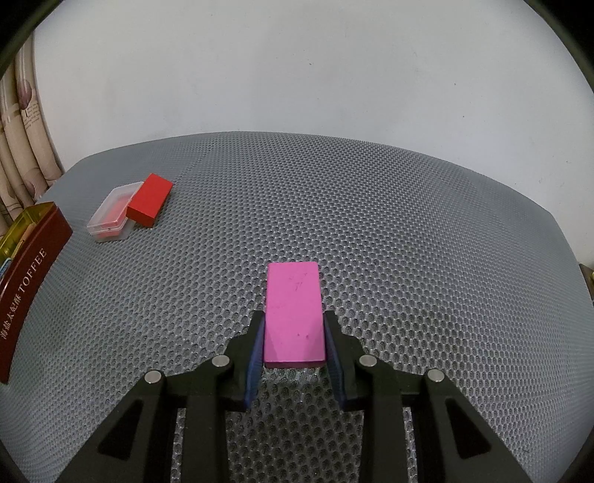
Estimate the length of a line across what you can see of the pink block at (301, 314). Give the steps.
Actual size ~ 3.0 cm
Edges: (265, 314), (322, 314)
Size in the image = 322 - 265 = 57 px
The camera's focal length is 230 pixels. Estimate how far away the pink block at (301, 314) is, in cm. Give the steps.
Distance from the camera = focal length * actual size / size in the image = 230 * 3.0 / 57 = 12.1 cm
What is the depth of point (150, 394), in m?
0.05
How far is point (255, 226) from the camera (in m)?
0.21
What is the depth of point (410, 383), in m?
0.06
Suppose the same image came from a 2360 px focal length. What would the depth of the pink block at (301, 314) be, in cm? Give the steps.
Distance from the camera = focal length * actual size / size in the image = 2360 * 3.0 / 57 = 124.2 cm
